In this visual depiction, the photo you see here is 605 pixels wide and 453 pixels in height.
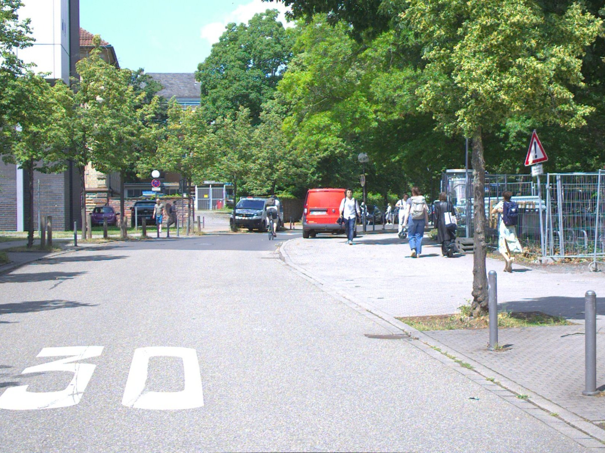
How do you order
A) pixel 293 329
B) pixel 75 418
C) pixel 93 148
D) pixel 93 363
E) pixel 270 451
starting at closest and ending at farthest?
pixel 270 451 < pixel 75 418 < pixel 93 363 < pixel 293 329 < pixel 93 148

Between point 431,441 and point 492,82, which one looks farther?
point 492,82

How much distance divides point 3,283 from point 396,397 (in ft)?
50.5

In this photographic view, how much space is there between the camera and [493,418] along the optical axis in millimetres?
9337

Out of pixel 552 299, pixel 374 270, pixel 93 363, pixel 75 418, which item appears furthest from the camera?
pixel 374 270

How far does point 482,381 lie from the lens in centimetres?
1120

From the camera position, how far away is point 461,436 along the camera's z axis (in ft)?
28.0

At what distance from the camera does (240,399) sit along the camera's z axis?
9878 mm

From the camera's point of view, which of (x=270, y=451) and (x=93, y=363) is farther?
(x=93, y=363)

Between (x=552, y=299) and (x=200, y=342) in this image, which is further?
(x=552, y=299)

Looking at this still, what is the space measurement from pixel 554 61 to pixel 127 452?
8.50 m

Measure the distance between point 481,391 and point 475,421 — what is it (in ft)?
5.50

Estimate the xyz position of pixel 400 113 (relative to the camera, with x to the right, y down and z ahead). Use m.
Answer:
(4.32, -4.95, 57.12)

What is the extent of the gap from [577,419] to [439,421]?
3.35ft

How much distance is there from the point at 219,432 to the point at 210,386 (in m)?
1.96

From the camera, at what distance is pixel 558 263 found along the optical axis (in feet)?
93.6

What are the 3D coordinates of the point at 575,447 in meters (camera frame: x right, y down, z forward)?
(1.73, 1.40, 8.20)

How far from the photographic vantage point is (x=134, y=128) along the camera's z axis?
153ft

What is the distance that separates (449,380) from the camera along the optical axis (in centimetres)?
1123

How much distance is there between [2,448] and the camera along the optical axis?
310 inches

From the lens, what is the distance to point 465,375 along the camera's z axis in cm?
1155

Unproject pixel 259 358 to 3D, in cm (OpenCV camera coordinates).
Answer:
(-41, 126, 1248)

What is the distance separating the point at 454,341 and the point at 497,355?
5.09ft
